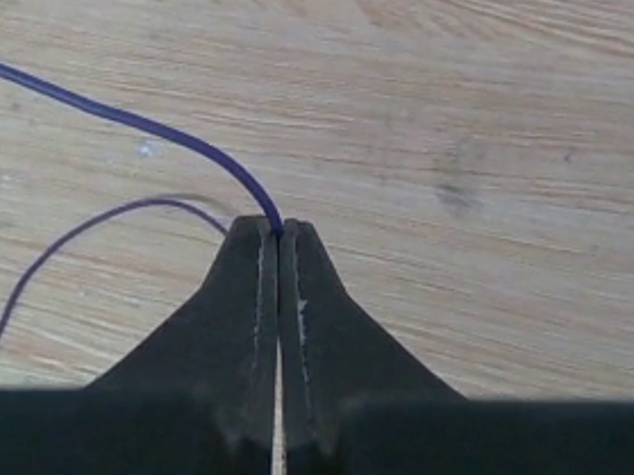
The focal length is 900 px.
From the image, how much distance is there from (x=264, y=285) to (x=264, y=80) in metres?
0.199

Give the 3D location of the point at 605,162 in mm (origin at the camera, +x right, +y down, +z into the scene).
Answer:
(93, -24, 287)

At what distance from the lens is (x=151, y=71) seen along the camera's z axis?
0.304 meters

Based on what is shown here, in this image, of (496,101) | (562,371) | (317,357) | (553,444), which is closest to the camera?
(553,444)

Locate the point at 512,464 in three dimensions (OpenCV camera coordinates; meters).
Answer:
(0.007, 0.008, 0.033)

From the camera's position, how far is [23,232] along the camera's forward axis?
11.53 inches

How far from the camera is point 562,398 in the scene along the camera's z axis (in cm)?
27.2

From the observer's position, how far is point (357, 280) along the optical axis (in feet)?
0.928

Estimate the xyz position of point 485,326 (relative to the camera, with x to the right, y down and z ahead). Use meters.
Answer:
(0.051, 0.026, 0.277)

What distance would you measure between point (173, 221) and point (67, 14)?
3.46 inches

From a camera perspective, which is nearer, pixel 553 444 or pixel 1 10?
pixel 553 444

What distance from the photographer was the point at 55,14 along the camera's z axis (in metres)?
0.311

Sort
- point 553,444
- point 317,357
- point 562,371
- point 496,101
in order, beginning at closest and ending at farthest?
point 553,444 → point 317,357 → point 562,371 → point 496,101

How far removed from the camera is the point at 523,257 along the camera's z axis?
281mm

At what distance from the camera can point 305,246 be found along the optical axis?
0.129 m

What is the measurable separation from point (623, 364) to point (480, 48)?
0.363ft

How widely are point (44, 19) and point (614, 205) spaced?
20.5 cm

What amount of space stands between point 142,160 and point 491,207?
115mm

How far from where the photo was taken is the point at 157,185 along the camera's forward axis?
0.965 feet

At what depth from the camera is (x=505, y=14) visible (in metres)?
0.301

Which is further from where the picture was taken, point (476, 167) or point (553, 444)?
point (476, 167)
